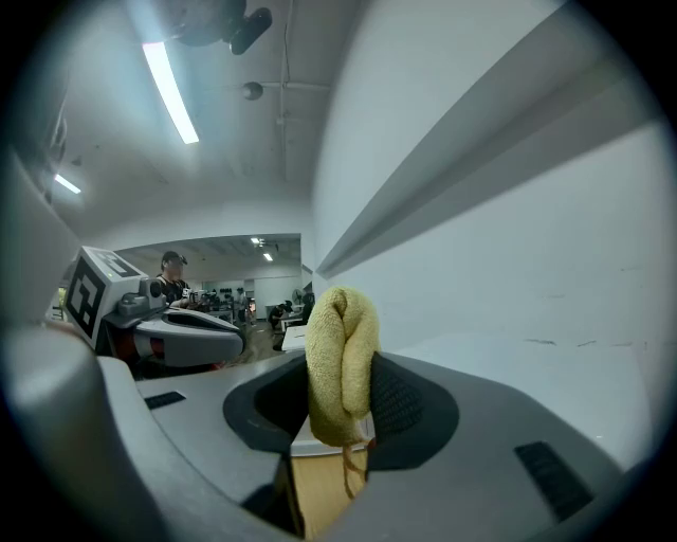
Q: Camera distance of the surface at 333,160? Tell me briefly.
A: About 109.9 cm from the camera.
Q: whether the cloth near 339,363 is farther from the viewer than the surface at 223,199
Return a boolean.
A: False
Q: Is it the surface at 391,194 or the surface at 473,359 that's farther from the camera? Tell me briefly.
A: The surface at 391,194 is deeper.
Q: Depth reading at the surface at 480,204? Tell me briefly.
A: 33.2 cm, roughly.
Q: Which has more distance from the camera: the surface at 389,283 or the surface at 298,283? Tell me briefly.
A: That would be the surface at 298,283.
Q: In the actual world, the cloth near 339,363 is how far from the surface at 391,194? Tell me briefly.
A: Estimated: 61.9 cm.
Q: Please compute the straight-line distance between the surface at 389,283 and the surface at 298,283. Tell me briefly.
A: 415.8 cm or so.
